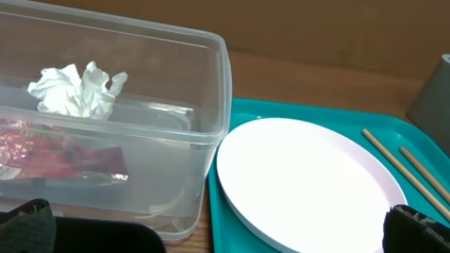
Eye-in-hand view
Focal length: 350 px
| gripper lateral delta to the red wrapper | 6 inches left. |
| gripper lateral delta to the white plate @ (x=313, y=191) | 4 inches right. |
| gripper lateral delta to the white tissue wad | 5 inches left. |
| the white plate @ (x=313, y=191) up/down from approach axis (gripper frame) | 6 inches down. |
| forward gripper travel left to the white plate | 8 inches. |
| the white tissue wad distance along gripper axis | 9 inches. |
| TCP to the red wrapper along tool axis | 5 inches. |
